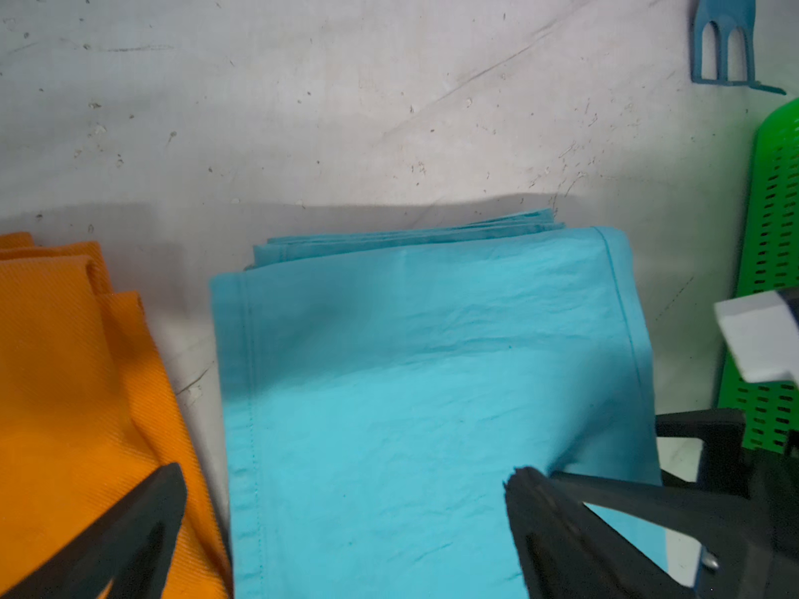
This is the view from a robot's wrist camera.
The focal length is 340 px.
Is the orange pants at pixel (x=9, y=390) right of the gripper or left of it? left
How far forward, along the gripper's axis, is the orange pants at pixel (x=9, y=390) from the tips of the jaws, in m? about 0.032 meters
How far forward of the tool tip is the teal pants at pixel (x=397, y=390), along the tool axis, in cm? about 6.6 centimeters
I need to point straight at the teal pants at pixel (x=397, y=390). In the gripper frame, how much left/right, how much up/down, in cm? right 2.1 centimeters, down 2.6 centimeters
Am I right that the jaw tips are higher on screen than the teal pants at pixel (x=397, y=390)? no
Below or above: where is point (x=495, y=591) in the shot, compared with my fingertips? below
